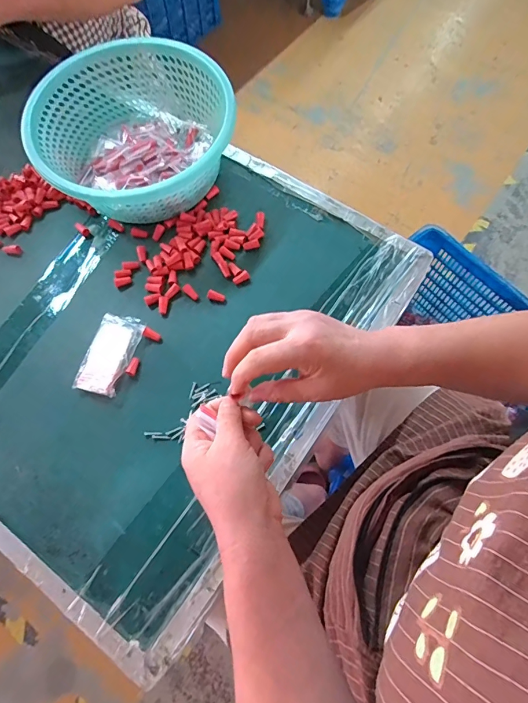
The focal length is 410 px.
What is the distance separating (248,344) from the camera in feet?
1.119

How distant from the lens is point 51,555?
0.442m

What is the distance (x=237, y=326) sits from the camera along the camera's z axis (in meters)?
0.535

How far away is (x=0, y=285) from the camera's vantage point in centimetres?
56.3

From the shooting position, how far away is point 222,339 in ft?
1.738

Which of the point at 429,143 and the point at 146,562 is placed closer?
the point at 146,562

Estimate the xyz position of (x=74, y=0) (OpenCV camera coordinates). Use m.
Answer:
(-0.308, -0.570, 0.658)

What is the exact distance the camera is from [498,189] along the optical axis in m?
1.581

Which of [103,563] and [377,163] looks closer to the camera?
[103,563]

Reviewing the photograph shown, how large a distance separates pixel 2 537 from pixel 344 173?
63.00 inches

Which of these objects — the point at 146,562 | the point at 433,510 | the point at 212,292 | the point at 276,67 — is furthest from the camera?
the point at 276,67

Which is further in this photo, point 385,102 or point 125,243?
point 385,102

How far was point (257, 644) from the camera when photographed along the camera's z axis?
265mm

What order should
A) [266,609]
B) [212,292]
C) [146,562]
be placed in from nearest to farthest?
[266,609] < [146,562] < [212,292]

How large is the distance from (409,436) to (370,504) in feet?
0.633

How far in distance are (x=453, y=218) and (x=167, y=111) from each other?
1.250 meters

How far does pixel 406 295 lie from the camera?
21.20 inches

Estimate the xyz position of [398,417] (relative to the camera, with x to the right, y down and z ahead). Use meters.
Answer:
(0.188, 0.093, 0.569)

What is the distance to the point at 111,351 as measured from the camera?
20.10 inches

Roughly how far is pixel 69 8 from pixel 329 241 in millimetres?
588

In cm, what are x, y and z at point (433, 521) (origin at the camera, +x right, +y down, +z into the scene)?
(13.7, 13.7, 32.8)

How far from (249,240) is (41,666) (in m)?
1.182

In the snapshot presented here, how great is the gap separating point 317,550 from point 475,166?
1.711m
